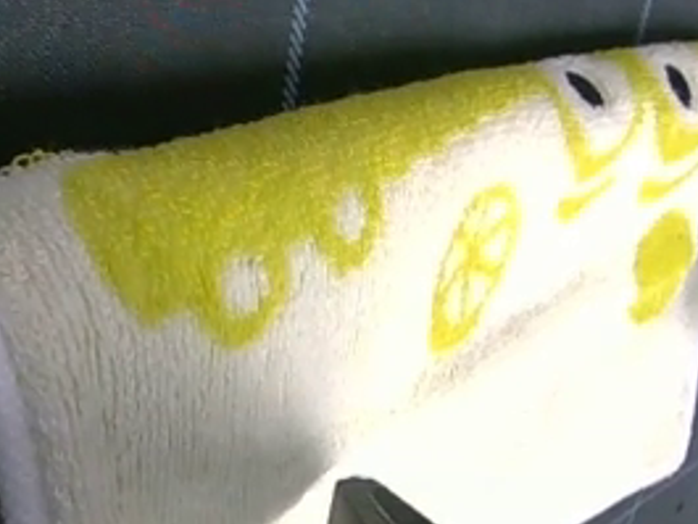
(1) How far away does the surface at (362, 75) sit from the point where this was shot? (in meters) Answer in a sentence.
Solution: Seen from the camera, the surface at (362, 75) lies at a depth of 0.176 m.
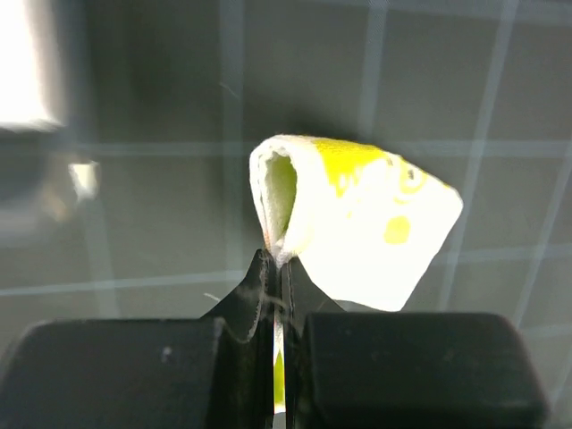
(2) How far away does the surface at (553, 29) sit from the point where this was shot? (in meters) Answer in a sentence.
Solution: Seen from the camera, the surface at (553, 29) lies at a depth of 0.282 m.
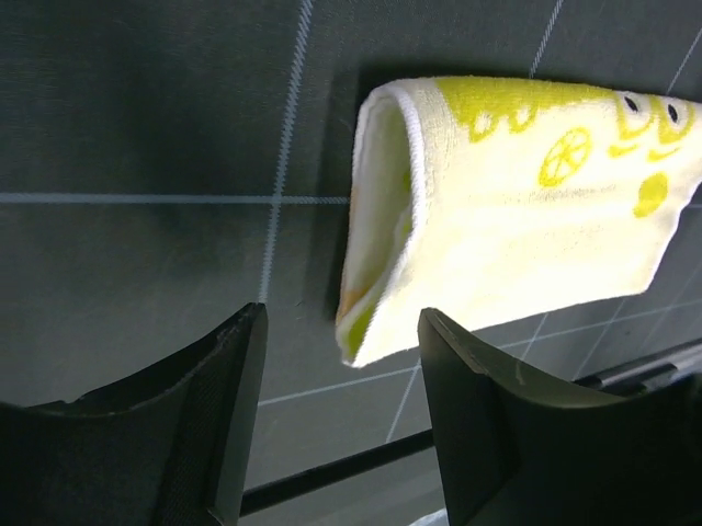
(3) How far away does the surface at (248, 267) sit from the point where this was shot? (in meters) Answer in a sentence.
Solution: Seen from the camera, the surface at (248, 267) lies at a depth of 0.166 m.
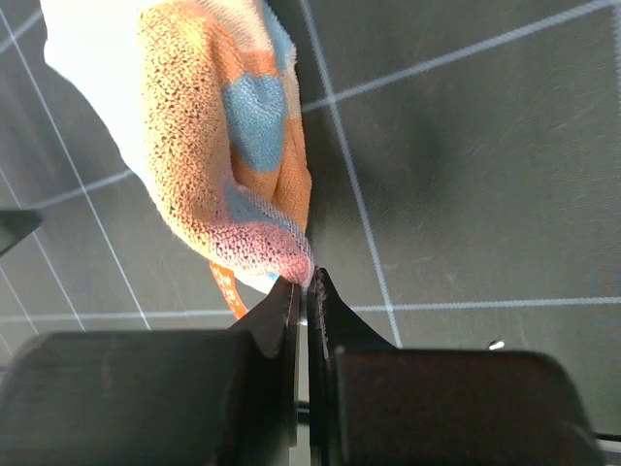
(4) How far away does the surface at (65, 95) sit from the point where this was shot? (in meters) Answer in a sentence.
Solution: Seen from the camera, the surface at (65, 95) lies at a depth of 0.254 m.
